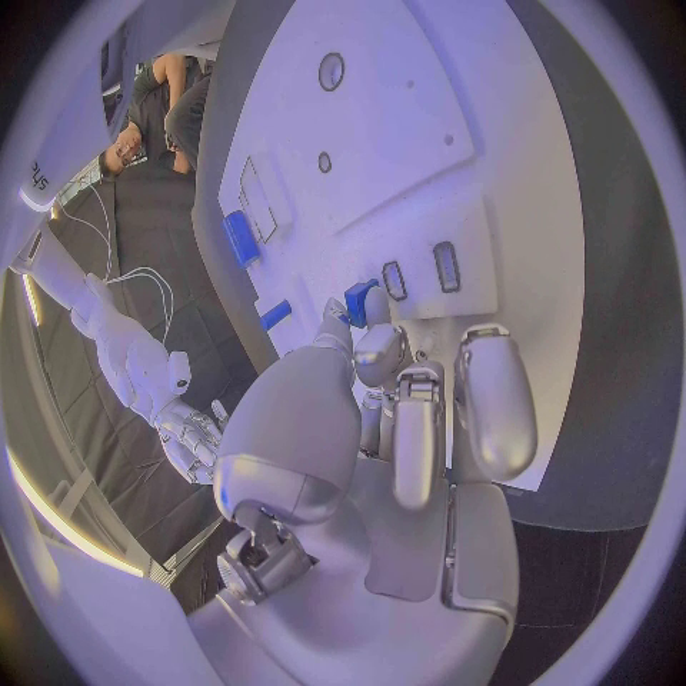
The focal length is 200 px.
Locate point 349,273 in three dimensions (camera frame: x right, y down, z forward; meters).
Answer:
(0.004, -0.047, 0.150)

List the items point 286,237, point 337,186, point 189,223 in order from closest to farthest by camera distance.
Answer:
point 337,186 → point 286,237 → point 189,223

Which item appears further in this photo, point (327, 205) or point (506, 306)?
point (327, 205)

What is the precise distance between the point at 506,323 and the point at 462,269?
0.126ft

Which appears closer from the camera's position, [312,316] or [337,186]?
[337,186]

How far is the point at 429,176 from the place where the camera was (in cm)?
7.7

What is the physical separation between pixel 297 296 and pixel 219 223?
265mm

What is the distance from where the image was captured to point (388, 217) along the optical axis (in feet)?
0.358

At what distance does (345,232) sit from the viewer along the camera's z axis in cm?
13.4

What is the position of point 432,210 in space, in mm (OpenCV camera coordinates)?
(48, -59, 89)

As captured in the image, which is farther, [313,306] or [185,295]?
[185,295]

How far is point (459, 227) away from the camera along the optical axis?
8.1 centimetres

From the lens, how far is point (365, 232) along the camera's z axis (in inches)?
4.87

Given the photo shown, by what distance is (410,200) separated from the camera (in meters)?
0.096

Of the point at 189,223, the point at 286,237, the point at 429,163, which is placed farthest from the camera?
the point at 189,223

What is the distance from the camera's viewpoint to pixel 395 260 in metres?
0.117

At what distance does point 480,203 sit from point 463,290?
0.129 feet

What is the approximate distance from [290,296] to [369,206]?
0.456ft

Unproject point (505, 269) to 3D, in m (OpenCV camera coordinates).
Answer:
(0.085, -0.033, 0.078)

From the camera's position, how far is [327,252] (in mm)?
156

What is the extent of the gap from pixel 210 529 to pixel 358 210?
142.6cm

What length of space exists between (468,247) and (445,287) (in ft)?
0.077

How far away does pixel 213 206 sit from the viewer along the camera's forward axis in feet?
0.952
